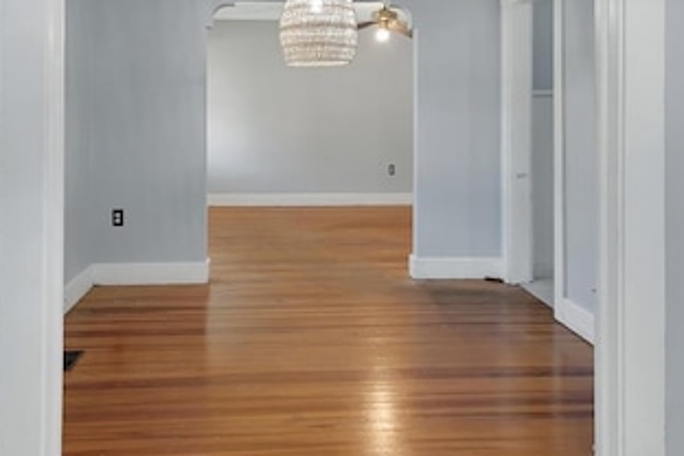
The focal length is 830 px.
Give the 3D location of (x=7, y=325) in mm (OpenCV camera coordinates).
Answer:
(-876, 254, 2166)

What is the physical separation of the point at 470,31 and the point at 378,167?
591 centimetres

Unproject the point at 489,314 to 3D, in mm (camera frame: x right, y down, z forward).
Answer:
(885, 514, 5016)

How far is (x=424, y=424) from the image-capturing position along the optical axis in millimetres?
3204

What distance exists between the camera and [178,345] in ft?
14.1

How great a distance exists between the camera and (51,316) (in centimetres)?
222

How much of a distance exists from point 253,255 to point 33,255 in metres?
5.09

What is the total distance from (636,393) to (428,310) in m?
2.79

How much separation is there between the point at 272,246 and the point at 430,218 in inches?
85.0

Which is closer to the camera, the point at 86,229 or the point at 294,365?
the point at 294,365

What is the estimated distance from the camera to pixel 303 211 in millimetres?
10972

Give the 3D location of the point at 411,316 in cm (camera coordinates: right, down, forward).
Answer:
(41, 52, 496)

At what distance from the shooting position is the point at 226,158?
1162cm

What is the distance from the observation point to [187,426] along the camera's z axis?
315cm

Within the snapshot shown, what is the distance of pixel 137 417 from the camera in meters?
3.24

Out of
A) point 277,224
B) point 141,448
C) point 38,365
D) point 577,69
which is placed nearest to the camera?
point 38,365

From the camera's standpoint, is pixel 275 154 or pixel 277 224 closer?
pixel 277 224

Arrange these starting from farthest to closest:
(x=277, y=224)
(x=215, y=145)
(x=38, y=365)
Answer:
(x=215, y=145), (x=277, y=224), (x=38, y=365)

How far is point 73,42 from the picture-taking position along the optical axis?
196 inches

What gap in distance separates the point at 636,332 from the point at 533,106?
4.22m

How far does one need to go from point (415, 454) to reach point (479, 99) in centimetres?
364

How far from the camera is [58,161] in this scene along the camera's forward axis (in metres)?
2.21
